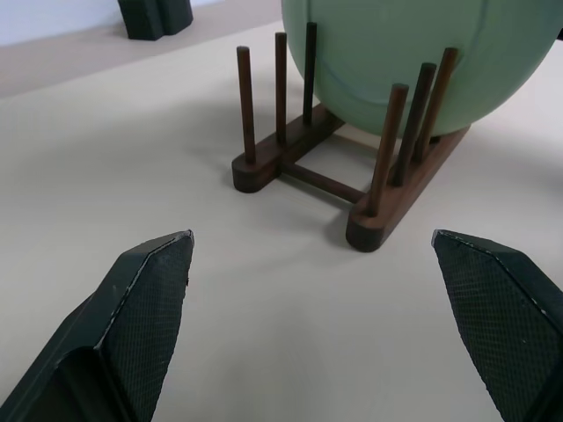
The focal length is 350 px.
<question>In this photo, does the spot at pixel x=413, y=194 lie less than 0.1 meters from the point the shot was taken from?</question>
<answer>No.</answer>
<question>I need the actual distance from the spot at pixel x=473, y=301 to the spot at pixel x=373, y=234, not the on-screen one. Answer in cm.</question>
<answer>Around 11.8 centimeters.</answer>
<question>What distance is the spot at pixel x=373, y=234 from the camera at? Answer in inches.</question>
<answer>Around 7.9 inches.</answer>
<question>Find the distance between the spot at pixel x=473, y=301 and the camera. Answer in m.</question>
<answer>Around 0.083 meters.</answer>
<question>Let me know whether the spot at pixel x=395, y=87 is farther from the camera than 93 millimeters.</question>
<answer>Yes.</answer>
